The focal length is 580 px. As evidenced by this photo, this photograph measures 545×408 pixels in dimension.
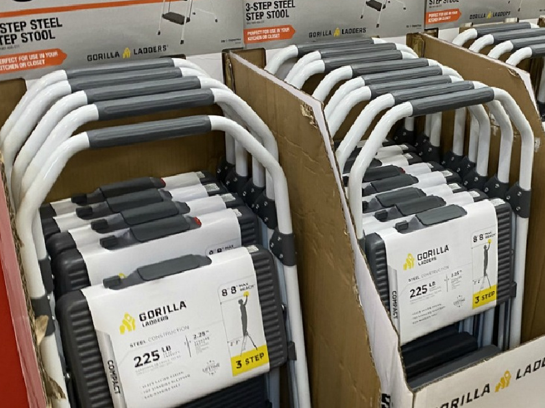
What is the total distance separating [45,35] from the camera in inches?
44.4

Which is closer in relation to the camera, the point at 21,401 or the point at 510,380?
the point at 510,380

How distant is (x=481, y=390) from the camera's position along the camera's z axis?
98cm

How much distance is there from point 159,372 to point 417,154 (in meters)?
0.87

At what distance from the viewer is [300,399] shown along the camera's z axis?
3.76 ft

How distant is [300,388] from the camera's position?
3.73ft

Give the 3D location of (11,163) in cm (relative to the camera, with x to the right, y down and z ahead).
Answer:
(-43, -7, 100)

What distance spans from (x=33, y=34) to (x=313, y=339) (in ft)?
2.60

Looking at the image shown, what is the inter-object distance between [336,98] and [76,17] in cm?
53

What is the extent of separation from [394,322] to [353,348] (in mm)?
155

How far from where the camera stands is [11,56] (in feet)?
3.63

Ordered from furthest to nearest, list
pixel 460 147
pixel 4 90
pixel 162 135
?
1. pixel 460 147
2. pixel 4 90
3. pixel 162 135

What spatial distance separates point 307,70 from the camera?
127 cm

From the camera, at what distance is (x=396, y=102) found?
1.08m

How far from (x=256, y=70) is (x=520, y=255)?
68 cm

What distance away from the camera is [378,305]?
943mm

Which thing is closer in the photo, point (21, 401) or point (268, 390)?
point (268, 390)

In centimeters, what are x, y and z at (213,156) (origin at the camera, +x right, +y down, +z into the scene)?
(-13, -11, 134)

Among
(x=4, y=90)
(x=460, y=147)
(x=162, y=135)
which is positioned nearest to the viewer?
(x=162, y=135)

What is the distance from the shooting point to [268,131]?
1052 mm

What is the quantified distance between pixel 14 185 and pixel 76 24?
0.40 m

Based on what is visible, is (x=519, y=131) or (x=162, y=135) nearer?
(x=162, y=135)

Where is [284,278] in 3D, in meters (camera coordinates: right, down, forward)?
(0.02, 0.14, 1.10)
